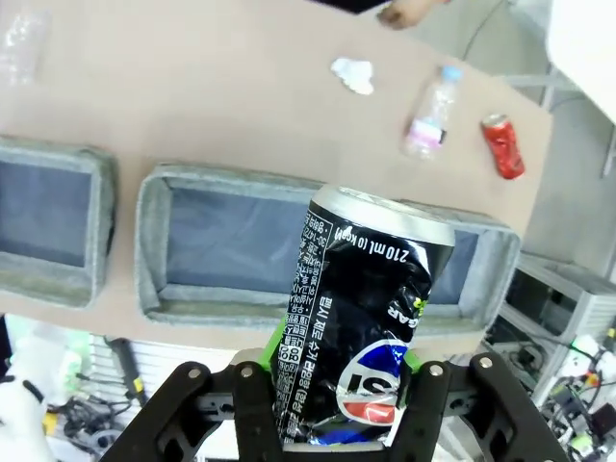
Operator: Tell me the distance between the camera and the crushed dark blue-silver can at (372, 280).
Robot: 10.0 cm
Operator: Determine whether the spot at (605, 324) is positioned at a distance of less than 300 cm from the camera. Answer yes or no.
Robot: yes
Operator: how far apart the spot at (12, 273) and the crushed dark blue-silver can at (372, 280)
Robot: 62.2 cm
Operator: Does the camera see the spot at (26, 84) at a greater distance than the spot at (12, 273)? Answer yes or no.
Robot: no
